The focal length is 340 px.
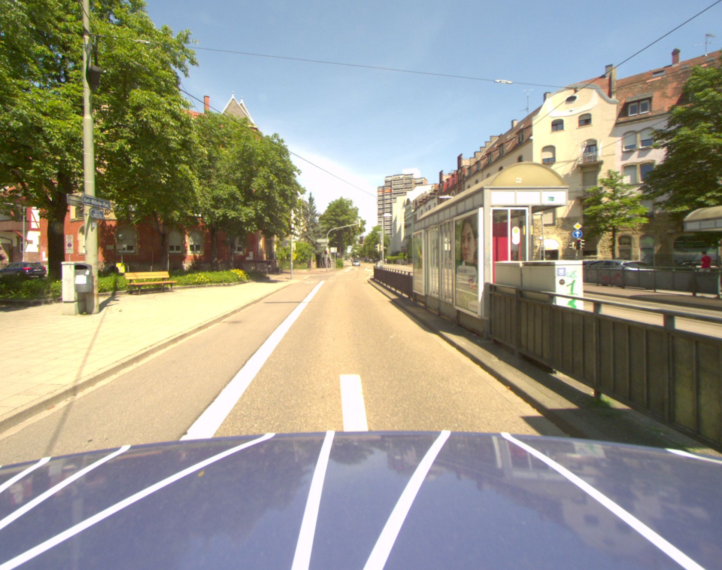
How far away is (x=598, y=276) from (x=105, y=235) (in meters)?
36.0

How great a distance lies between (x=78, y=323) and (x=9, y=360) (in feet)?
9.99

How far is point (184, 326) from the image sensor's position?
803cm

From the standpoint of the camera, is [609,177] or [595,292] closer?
[595,292]

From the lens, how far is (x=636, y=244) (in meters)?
36.2

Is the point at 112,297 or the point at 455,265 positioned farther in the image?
the point at 112,297

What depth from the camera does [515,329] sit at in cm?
487

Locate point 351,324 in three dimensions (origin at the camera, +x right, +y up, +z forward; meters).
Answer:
(-0.29, -0.97, 8.66)

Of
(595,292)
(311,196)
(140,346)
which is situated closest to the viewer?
(140,346)

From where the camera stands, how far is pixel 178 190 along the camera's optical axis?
15110mm

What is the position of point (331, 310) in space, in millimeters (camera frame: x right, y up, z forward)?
(-1005, -812, 10993)

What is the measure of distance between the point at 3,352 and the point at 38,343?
0.63m

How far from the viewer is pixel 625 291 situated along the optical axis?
51.0 feet

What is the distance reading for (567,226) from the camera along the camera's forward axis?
1542 inches

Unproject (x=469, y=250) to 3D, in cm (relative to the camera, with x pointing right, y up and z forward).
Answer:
(186, 63, 613)

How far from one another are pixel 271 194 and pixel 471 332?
16275 mm

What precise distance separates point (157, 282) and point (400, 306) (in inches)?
403

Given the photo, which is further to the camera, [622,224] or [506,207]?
[622,224]

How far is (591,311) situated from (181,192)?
16340 mm

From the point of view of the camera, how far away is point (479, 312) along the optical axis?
5889mm

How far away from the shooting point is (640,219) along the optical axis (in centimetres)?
3291

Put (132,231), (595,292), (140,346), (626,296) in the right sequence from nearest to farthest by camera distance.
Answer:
(140,346) < (626,296) < (595,292) < (132,231)

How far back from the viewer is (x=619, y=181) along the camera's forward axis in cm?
3645
